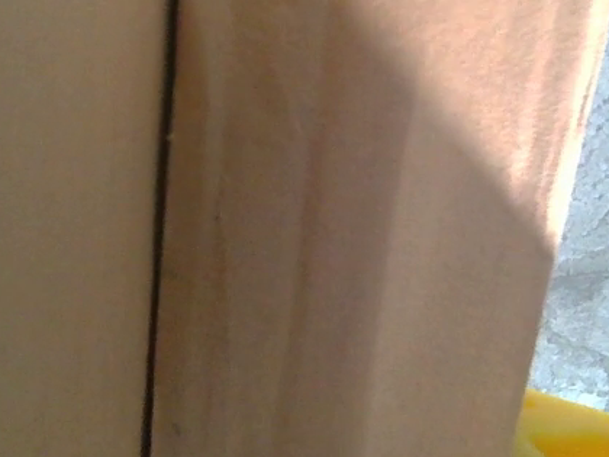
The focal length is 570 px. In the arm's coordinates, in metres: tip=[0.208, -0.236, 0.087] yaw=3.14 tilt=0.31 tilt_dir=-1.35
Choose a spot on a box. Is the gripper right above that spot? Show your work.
Box: pixel (324, 208)
Where the gripper would land: (294, 406)
Gap right in the picture ~ 0.005 m
Gap up in the picture ~ 0.037 m
Picture right, in the arm's axes = (cos(yaw), sin(yaw)) = (cos(3.14), sin(3.14)) = (-1.000, 0.002)
Picture up, in the arm's axes = (-sin(yaw), cos(yaw)) = (-0.002, -1.000)
Move = gap right * picture right + gap up * picture up = 0.005 * (-1.000, 0.002) + 0.037 * (-0.002, -1.000) = (-0.005, -0.037) m
Target = tip + move = (0.208, -0.236) + (-0.005, -0.037) = (0.203, -0.273) m
Distance to move = sqrt((-0.005)**2 + (-0.037)**2) = 0.037 m
Lined up (within 0.02 m)? 0.037 >= 0.02, so no
